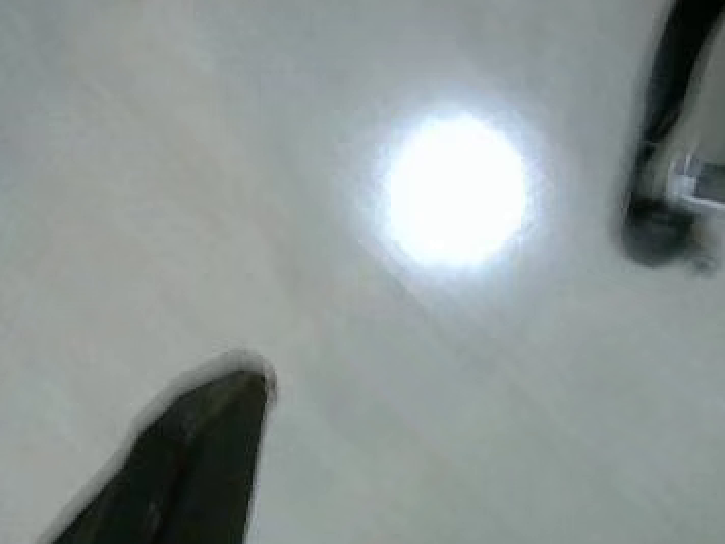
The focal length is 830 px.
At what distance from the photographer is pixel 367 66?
0.57 m

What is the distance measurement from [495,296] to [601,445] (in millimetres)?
138

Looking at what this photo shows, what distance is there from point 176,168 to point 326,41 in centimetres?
13.8

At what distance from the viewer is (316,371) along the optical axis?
0.62 meters

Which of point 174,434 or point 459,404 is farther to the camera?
point 459,404

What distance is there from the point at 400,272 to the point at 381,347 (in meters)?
0.06

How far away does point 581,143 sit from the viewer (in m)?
0.56

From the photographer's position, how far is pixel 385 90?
0.57 meters

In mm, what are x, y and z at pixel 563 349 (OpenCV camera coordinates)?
(146, 56, 591)

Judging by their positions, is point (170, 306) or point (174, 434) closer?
point (174, 434)

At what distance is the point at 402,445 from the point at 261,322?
0.450 feet

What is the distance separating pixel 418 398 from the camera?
0.61m

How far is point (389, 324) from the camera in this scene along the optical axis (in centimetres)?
60.5

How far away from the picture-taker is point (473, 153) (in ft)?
1.89

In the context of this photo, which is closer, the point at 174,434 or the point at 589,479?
the point at 174,434

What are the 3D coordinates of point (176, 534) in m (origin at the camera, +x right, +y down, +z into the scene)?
(-0.017, 0.025, 0.080)

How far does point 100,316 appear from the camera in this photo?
2.062 ft

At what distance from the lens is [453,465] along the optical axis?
24.22 inches

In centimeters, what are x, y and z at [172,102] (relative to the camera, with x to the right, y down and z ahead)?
(-12.9, -11.5, 59.3)

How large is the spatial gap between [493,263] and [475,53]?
145 millimetres

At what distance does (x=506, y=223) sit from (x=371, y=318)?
0.12m
